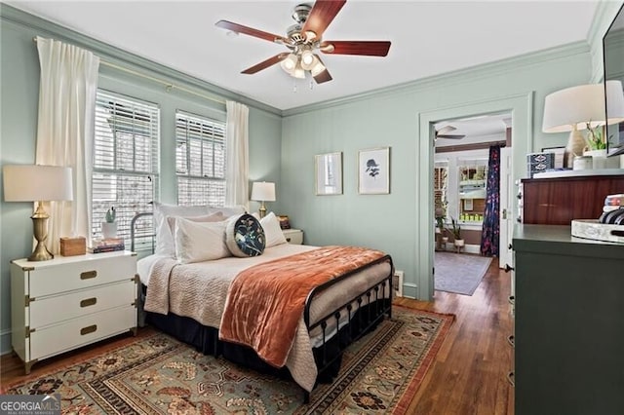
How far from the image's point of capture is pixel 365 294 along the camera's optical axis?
2605 millimetres

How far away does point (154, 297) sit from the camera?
107 inches

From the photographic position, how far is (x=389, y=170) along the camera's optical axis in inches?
159

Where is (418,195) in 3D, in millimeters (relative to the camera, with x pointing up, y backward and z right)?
(152, -3832, 1332)

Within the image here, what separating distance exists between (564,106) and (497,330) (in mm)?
2018

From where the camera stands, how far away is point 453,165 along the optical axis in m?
7.65

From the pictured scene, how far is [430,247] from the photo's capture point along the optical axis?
379cm

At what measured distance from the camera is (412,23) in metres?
2.58

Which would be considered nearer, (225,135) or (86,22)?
(86,22)

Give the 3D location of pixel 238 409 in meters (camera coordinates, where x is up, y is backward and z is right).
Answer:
(-1.18, -1.80, -0.43)

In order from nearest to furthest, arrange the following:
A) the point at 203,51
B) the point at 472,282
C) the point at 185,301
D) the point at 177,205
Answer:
the point at 185,301, the point at 203,51, the point at 177,205, the point at 472,282

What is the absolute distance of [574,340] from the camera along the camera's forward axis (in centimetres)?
90

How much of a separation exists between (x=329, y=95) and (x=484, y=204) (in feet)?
16.8

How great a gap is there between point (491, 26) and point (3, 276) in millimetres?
4460

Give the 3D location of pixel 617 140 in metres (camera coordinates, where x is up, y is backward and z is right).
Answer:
(0.34, -1.56, 1.56)

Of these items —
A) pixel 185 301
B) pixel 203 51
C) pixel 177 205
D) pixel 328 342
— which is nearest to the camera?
pixel 328 342

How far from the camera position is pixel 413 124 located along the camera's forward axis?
3.87m

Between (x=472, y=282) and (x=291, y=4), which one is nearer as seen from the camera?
(x=291, y=4)

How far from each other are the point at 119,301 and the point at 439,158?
24.3ft

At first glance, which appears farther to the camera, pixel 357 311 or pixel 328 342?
pixel 357 311

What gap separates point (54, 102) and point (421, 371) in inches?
143

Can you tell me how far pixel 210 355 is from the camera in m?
2.42

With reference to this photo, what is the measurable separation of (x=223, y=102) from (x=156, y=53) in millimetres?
1086
